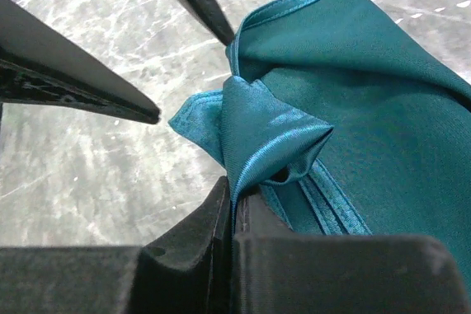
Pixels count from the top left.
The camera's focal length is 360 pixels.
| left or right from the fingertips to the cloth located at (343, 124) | Right |
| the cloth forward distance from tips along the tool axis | 26mm |
